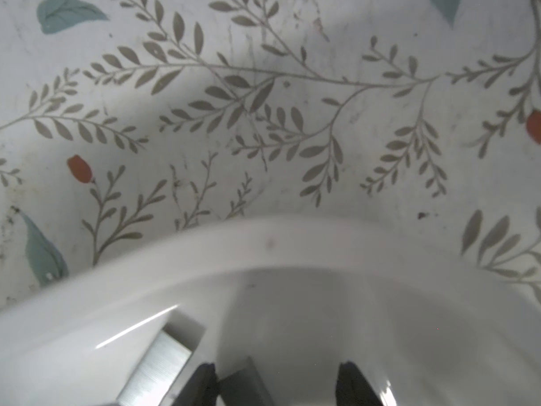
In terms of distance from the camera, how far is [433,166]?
0.10 m

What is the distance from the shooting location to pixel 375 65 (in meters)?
0.10

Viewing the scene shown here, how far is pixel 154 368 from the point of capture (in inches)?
3.86

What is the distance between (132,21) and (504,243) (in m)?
0.14

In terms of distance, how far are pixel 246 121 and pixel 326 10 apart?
43 millimetres

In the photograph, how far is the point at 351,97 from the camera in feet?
0.33

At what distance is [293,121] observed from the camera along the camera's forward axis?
10.1 cm

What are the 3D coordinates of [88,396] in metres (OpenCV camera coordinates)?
(-0.060, 0.061, 0.100)

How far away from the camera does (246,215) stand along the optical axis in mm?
102

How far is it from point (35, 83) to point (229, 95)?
0.07 metres

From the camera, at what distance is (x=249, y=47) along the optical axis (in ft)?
0.33

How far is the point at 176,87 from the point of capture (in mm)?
102

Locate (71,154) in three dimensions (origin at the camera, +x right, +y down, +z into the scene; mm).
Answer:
(-67, -15, 103)

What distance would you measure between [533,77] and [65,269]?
6.69 inches

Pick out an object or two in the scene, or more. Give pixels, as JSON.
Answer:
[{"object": "white tray", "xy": [283, 245]}]
